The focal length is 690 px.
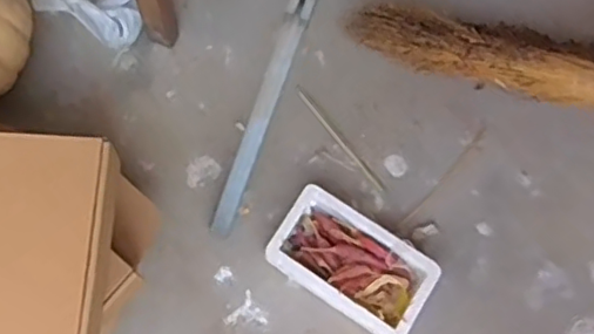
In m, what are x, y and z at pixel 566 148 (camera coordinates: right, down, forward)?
(0.373, -0.028, 0.992)

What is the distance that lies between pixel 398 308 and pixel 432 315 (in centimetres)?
6.6

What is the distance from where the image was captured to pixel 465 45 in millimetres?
830

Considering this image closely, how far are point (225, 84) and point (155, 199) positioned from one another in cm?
19.5

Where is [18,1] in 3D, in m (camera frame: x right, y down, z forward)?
(-0.353, -0.209, 0.837)

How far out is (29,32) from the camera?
86.5 centimetres

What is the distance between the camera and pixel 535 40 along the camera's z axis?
2.900 ft

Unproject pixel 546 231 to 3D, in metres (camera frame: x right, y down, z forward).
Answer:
(0.331, 0.084, 0.954)

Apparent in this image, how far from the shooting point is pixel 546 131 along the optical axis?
3.255 ft

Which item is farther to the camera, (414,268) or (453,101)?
(453,101)

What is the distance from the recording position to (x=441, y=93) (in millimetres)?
981

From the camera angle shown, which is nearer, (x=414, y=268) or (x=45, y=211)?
(x=45, y=211)

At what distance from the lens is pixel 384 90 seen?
974mm

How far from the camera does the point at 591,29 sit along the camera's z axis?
1093 millimetres

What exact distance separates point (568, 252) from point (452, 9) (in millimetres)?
456

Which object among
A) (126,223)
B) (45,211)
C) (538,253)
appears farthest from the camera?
(538,253)

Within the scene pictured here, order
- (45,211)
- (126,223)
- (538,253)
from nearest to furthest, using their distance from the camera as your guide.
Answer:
1. (45,211)
2. (126,223)
3. (538,253)

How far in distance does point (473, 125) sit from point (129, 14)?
0.504m

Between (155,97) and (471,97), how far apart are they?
0.444 meters

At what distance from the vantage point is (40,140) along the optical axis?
0.681 metres

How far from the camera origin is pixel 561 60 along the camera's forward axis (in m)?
0.750

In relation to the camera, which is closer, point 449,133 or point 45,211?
point 45,211

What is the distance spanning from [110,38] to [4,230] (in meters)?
0.358
